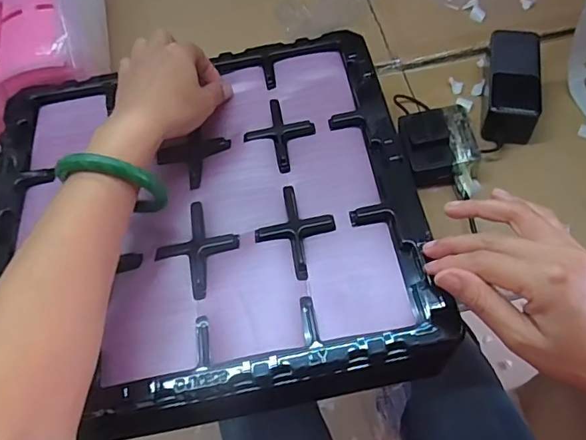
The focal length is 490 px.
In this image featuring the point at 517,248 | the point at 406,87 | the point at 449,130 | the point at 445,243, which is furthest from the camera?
the point at 406,87

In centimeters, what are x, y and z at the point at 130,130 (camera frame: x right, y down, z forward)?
(-11.9, -6.6, 36.2)

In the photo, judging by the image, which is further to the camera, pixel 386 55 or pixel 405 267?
pixel 386 55

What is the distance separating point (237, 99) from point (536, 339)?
34.1 centimetres

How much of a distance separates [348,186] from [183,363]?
196mm

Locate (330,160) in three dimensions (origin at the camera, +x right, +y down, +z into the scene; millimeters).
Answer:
(35, -55, 439)

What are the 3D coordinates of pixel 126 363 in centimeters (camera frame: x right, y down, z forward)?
(-12.0, 10.3, 36.1)

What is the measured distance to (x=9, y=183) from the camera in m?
0.45

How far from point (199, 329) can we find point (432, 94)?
401 mm

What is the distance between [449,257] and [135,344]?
239mm

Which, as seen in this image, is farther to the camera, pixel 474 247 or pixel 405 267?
pixel 405 267

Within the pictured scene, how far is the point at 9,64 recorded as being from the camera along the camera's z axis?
0.52 m

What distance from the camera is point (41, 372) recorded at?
0.918 ft

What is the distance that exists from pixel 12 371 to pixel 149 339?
0.11 metres

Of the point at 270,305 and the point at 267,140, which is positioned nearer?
the point at 270,305

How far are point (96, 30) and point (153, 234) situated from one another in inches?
12.35

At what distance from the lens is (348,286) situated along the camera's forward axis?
0.38m

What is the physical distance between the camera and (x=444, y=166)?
497mm

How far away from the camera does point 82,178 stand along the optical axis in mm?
334

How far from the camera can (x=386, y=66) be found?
604mm

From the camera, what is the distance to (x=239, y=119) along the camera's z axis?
471mm

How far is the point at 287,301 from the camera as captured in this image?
0.38 metres

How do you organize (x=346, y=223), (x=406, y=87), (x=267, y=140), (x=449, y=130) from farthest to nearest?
(x=406, y=87) → (x=449, y=130) → (x=267, y=140) → (x=346, y=223)
